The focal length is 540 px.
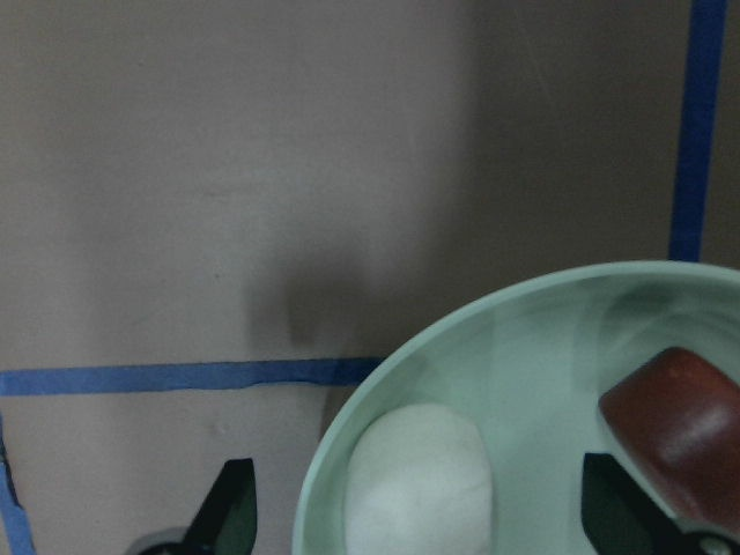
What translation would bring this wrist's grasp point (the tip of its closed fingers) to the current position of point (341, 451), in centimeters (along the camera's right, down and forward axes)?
(-2.2, -0.5, 0.4)

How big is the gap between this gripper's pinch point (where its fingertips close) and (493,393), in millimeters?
38

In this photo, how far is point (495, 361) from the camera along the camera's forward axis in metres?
0.173

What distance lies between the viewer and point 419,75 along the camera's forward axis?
16.0cm

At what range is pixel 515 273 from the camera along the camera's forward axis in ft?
0.573

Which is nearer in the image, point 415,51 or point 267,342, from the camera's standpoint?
point 415,51

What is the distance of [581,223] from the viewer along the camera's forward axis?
0.557 feet

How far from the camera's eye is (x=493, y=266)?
6.85 inches

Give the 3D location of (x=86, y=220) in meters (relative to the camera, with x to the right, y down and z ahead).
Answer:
(-0.093, -0.019, 0.173)

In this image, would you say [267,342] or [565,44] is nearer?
[565,44]

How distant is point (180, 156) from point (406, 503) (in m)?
0.123

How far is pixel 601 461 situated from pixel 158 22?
174 millimetres

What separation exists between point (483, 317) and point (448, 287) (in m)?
0.024

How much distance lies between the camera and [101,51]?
16.0cm

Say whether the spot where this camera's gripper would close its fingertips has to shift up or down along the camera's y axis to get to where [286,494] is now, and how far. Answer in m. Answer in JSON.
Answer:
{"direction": "down", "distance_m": 0.022}

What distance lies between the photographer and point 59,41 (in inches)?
6.26

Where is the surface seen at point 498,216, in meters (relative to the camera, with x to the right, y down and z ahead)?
(0.040, -0.020, 0.170)

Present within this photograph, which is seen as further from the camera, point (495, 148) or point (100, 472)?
point (100, 472)

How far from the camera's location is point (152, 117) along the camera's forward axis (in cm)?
16.4

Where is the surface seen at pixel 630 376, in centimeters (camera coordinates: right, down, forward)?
(8.0, 3.0, 16.7)

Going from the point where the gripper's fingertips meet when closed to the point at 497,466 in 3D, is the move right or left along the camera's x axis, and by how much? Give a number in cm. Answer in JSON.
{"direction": "right", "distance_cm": 3.1}

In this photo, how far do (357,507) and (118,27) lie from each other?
0.156 metres

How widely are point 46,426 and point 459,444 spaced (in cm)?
14.8

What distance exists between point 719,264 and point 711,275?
3.0cm

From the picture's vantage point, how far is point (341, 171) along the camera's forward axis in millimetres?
167
